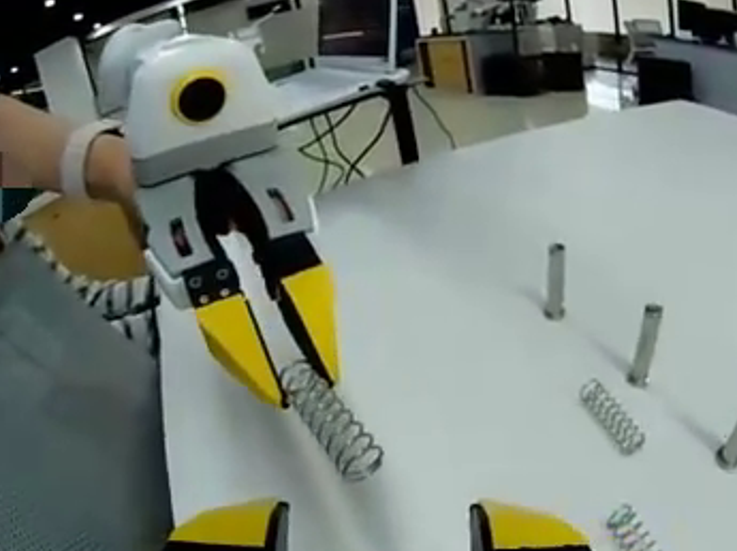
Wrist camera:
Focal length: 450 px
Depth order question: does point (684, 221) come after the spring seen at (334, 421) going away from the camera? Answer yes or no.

yes

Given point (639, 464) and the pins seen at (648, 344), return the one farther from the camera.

pins seen at (648, 344)

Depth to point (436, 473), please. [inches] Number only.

9

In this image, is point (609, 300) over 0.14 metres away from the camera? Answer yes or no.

yes

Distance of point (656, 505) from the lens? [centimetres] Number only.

18

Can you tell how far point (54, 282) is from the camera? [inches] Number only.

12

